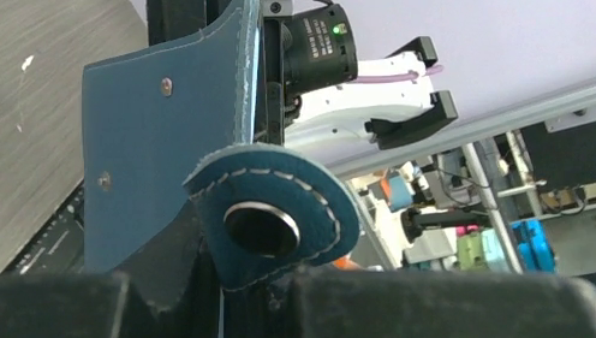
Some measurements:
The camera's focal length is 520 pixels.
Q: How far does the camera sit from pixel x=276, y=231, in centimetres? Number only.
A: 8.2
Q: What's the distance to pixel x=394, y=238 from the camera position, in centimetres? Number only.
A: 160.3
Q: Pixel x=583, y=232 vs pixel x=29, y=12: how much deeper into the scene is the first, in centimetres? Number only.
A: 417.5
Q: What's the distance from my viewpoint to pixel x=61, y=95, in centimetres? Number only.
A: 62.1
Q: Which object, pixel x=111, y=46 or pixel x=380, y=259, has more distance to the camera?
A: pixel x=380, y=259
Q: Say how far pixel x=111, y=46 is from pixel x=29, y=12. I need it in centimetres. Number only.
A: 14.7
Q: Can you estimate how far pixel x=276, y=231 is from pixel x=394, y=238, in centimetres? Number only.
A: 155.9
